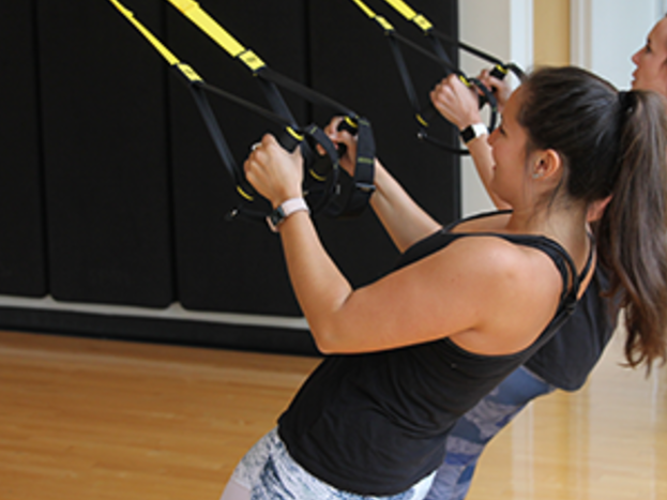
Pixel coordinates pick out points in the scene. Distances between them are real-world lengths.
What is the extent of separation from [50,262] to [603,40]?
3195mm

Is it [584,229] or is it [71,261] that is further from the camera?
[71,261]

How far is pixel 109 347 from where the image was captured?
531 cm

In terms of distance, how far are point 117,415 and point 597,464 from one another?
1.83 meters

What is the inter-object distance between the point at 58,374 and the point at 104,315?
2.10 ft

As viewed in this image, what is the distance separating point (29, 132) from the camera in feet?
17.6

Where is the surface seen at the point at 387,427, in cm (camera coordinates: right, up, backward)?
(8, -27, -165)

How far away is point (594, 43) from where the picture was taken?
5.96m

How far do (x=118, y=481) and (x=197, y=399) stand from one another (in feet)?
2.82

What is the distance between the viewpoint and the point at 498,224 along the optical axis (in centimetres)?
192

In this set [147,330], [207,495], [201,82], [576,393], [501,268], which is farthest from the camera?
[147,330]

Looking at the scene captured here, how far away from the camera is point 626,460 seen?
3.65 metres

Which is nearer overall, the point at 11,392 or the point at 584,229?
the point at 584,229

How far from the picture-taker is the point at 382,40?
4.61 meters

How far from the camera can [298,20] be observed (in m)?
4.76

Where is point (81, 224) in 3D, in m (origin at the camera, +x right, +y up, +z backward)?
(-1.19, 0.12, -5.33)

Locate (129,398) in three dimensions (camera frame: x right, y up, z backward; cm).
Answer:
(-82, -60, -450)

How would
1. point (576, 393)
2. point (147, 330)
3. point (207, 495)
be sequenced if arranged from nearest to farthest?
point (207, 495) → point (576, 393) → point (147, 330)

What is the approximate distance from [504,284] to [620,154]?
0.94ft

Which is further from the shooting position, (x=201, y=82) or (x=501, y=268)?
(x=201, y=82)

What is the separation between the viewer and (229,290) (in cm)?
507

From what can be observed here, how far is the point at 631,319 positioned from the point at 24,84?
13.6 feet

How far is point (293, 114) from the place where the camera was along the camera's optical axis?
4.69 metres
